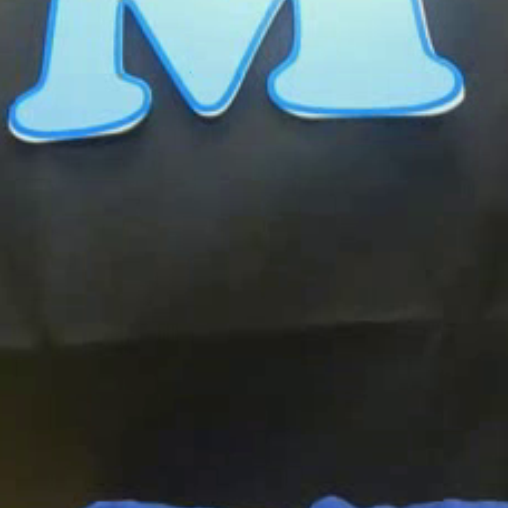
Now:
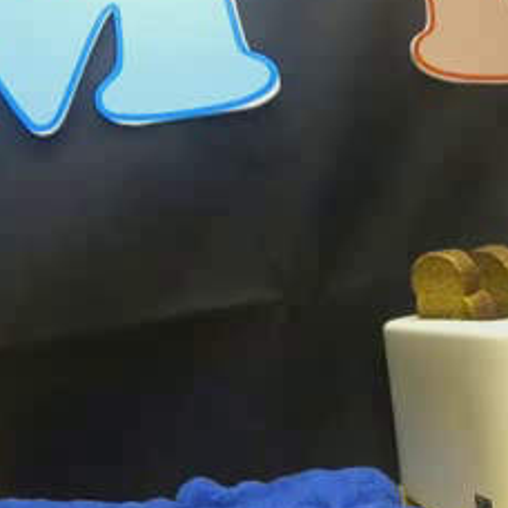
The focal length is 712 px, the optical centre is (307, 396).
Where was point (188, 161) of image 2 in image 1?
[356, 163]
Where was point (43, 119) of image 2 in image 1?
[208, 99]
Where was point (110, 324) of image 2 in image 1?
[258, 326]
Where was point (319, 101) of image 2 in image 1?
[495, 116]
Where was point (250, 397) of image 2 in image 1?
[394, 417]
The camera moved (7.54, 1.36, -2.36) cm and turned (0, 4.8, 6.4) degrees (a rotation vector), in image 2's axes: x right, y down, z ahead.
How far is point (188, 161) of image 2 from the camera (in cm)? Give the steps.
Match in image 1: (356, 163)
Lens distortion: too large to triangulate
Estimated depth ≈ 58.7 cm
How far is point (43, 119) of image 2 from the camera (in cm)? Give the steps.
Match in image 1: (208, 99)
Lens distortion: too large to triangulate
Estimated depth ≈ 55.9 cm
